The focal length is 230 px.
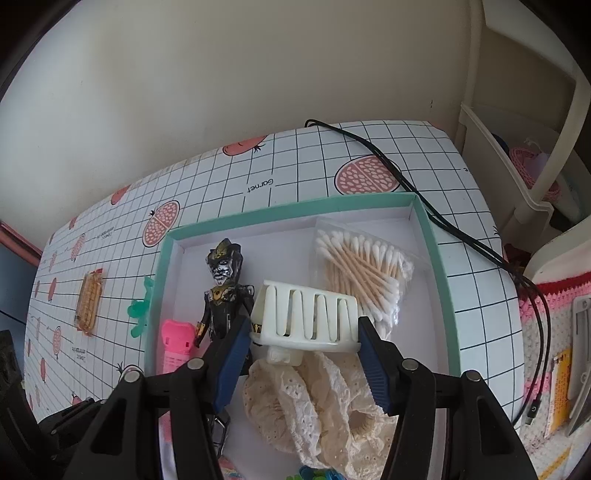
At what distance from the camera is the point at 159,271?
180 millimetres

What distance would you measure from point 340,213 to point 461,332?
13.5cm

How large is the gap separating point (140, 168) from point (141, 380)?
1.660 feet

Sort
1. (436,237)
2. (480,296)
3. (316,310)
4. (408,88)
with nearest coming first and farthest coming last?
(316,310), (480,296), (436,237), (408,88)

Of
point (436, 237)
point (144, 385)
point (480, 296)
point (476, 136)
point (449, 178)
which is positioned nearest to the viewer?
point (144, 385)

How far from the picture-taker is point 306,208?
177 mm

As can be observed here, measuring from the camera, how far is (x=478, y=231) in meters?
0.157

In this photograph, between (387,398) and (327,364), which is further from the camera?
(327,364)

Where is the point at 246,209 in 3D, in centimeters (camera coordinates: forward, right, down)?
(22.4, -5.5, -5.2)

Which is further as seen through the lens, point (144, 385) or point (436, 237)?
point (436, 237)

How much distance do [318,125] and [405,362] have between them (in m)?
0.288

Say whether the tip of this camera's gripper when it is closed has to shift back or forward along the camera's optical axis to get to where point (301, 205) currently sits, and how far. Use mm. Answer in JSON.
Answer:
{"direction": "forward", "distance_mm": 46}

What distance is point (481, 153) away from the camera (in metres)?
0.227

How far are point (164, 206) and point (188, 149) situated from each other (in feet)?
0.575

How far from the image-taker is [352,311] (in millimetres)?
112

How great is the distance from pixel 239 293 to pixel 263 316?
2.58 inches

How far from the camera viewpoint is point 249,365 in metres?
0.144

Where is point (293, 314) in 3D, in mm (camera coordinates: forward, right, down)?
(101, -3, 24)

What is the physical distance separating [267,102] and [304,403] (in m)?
0.379

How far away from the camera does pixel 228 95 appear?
275 millimetres

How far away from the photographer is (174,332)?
15.2 centimetres

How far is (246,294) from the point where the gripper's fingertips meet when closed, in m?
0.051

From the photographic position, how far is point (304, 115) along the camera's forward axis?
313 mm

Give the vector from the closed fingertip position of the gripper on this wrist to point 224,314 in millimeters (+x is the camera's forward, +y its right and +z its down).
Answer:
(18, -53, 0)

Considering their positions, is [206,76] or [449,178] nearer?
[449,178]

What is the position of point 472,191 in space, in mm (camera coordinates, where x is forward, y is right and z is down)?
(174, 176, -70)

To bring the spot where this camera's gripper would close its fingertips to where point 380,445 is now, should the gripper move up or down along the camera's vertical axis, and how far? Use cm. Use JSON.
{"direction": "down", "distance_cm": 8.0}
